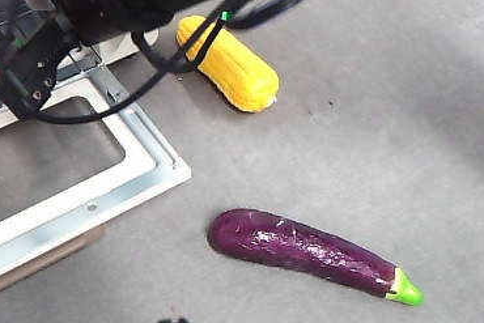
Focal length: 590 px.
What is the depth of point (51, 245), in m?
0.45
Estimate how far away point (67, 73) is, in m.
0.54
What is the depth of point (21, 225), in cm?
45.3
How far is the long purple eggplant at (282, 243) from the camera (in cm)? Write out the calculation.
Physical span ≈ 15.6 cm
Endpoints: (212, 224), (407, 277)
Apparent span = √((407 − 212)² + (277 − 224)²) = 202 px
Depth = focal length × physical span ÷ apparent span = 590 × 15.6 ÷ 202 = 45.6 cm
